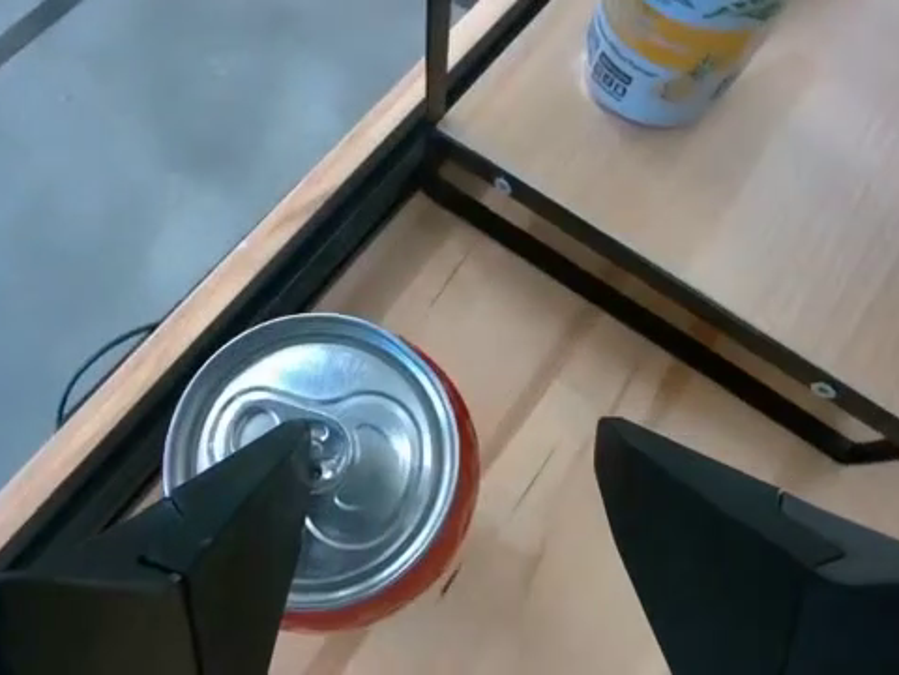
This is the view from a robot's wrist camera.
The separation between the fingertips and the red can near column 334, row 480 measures 2 centimeters.
